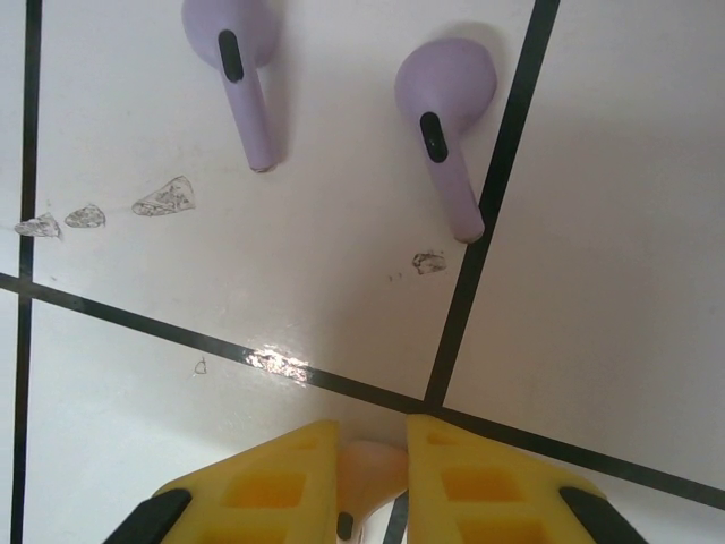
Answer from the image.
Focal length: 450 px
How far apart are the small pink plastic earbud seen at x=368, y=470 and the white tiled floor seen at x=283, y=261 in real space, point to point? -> 4.5 centimeters
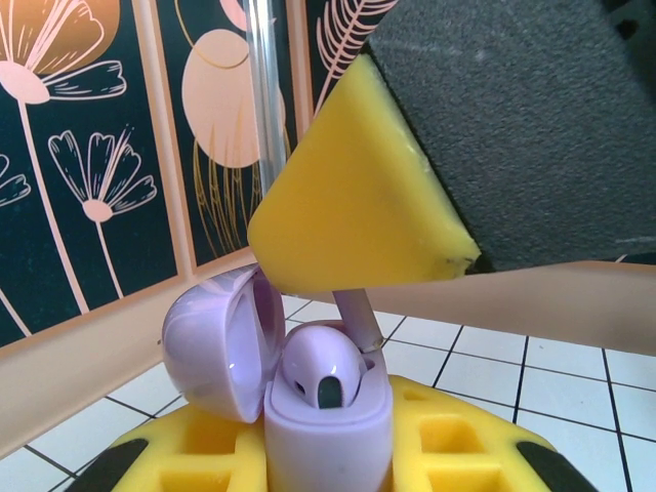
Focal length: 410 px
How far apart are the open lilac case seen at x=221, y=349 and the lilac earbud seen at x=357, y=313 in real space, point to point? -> 2.8 centimeters
